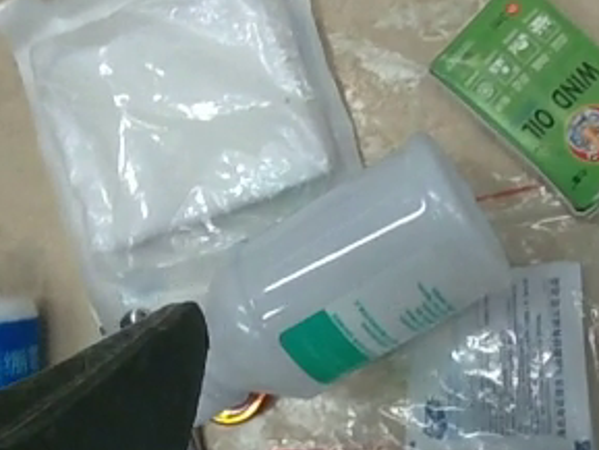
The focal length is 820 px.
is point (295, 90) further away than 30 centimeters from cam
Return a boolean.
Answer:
false
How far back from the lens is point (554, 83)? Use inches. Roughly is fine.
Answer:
8 inches
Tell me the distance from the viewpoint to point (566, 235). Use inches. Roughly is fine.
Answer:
9 inches
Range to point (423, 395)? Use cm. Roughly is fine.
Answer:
23 centimeters
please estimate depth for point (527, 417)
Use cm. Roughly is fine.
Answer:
21 centimeters
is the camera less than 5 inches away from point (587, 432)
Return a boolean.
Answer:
false
